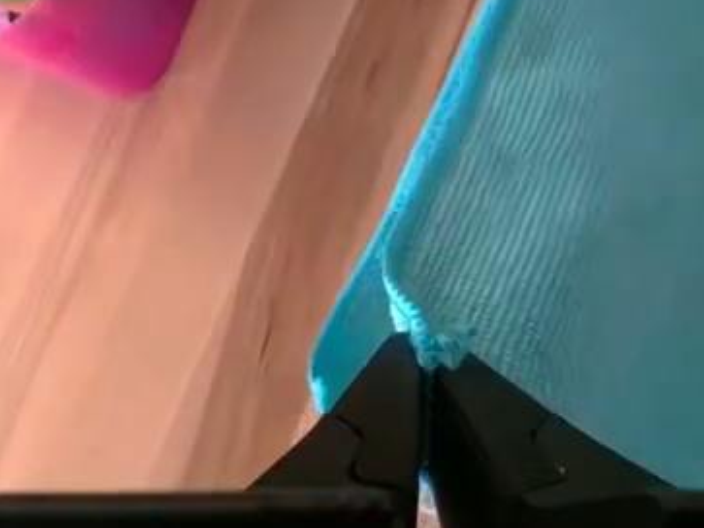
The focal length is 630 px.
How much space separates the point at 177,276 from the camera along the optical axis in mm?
233

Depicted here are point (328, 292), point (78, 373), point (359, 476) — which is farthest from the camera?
point (78, 373)

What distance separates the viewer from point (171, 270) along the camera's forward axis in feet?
0.769

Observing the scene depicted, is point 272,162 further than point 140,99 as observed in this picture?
No

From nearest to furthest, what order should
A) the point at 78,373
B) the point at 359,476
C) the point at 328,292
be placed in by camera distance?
the point at 359,476, the point at 328,292, the point at 78,373

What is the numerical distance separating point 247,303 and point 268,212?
33 mm

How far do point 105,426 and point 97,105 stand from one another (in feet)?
0.422

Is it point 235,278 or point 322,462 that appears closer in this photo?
point 322,462

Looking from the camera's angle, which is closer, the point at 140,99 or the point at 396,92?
the point at 396,92

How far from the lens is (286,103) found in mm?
231

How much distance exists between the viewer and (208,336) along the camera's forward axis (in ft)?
0.737

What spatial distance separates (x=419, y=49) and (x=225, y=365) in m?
0.129

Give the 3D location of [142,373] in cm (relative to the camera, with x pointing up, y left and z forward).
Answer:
(-4.0, 7.6, 23.1)

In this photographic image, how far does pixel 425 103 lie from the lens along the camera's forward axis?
0.213 metres

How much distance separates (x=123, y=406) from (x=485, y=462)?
19.3 cm

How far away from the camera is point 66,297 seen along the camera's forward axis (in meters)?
0.248

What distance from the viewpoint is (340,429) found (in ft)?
0.230

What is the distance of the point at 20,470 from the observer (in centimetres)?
24.1

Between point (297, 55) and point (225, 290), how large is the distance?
9.1 cm

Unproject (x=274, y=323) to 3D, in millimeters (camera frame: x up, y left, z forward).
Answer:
(-20, 26, 217)

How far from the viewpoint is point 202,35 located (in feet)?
0.819

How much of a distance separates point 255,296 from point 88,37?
0.344ft

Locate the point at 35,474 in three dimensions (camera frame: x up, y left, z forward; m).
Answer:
(-0.079, 0.118, 0.238)
